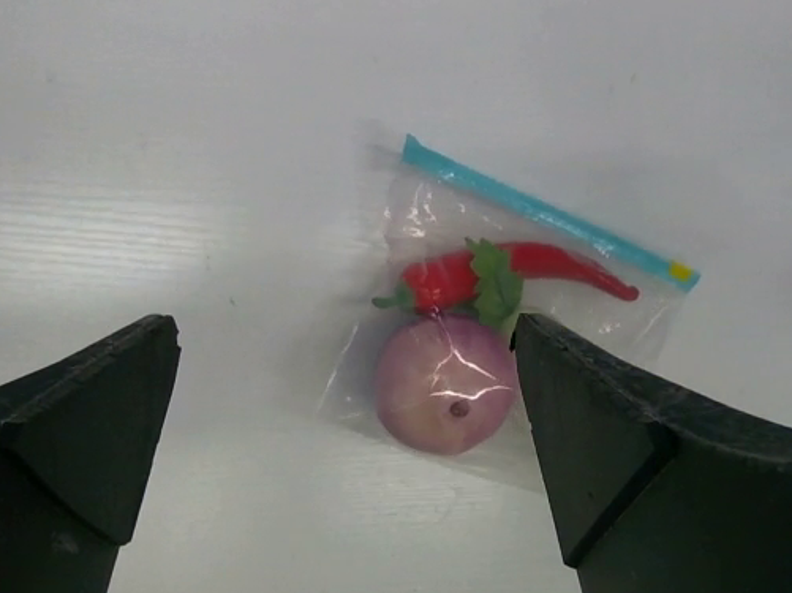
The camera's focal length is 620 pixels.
Input: How far left/right must the TCP travel to sit in line with the red chili, in cm? Format: JSON Count right as positive.
Output: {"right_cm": 4.6}
Input: The gripper needs to line up with the light blue zipper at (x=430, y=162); what side-to-side move does that take, in cm? Format: JSON Positive means right.
Output: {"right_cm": 4.3}
Input: From the tips of the fingers, how far forward along the approach axis is the bag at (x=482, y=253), in cm? Format: JSON
Output: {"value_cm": 13.4}
